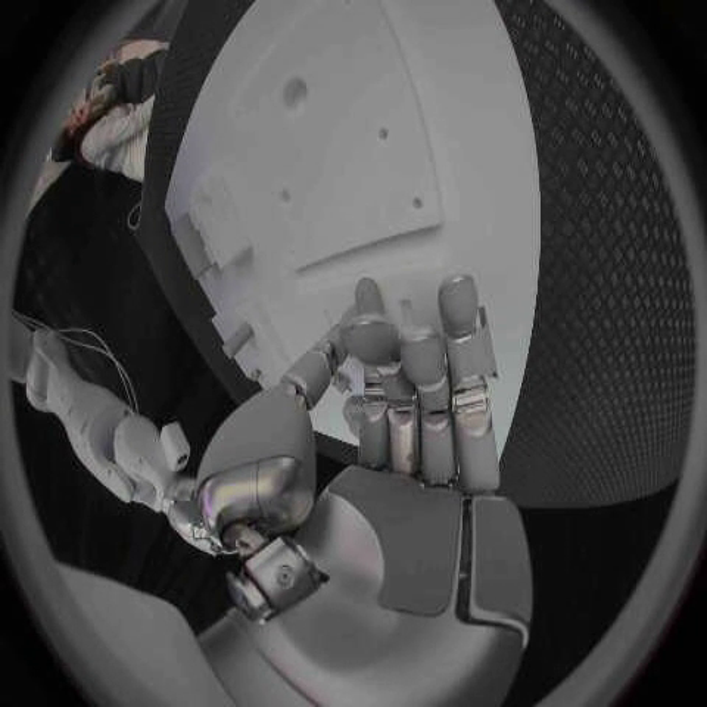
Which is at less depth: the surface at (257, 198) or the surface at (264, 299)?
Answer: Closer: the surface at (257, 198)
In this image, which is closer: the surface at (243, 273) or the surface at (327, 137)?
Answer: The surface at (327, 137), by the look of it.
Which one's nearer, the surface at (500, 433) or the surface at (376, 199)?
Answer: The closer one is the surface at (376, 199).
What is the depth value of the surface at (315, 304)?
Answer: Depth: 0.145m.
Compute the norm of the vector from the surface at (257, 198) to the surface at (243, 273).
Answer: Approximately 0.074m.
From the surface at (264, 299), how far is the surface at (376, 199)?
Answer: Somewhere around 0.140m.
